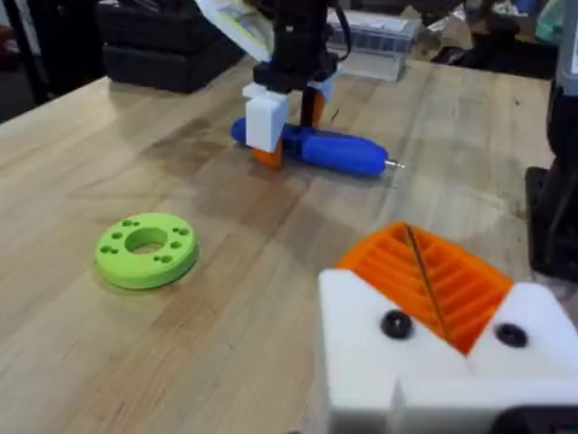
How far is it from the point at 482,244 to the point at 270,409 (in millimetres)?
276

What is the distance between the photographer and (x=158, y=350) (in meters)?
0.335

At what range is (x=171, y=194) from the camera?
1.643 feet

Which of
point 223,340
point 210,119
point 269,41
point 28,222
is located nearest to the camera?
point 223,340

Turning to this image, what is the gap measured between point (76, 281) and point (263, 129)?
24.2 centimetres

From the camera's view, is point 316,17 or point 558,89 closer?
point 558,89

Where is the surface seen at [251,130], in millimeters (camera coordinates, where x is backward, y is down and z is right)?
(-498, -97, -43)

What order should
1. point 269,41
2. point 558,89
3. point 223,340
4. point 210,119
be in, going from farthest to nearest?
point 210,119, point 269,41, point 558,89, point 223,340

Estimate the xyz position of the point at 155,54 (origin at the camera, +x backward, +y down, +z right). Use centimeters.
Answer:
(-70.7, -25.8, -21.2)

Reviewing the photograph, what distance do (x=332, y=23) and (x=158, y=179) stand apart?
0.470m

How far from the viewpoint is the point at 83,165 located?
1.792 ft

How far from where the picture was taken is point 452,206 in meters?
0.495

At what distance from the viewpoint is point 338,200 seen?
498mm

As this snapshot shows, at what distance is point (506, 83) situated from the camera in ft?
2.690

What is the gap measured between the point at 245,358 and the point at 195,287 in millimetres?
87

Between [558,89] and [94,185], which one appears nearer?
[558,89]

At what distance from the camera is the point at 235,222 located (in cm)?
46.3

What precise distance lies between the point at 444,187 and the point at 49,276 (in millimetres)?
432

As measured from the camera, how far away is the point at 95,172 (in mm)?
532

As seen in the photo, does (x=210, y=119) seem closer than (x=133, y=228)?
No

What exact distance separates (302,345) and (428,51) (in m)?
1.026

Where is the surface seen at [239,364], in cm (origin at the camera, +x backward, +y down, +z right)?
(-32.5, 10.9, -3.7)

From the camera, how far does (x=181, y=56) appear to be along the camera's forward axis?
2.293ft
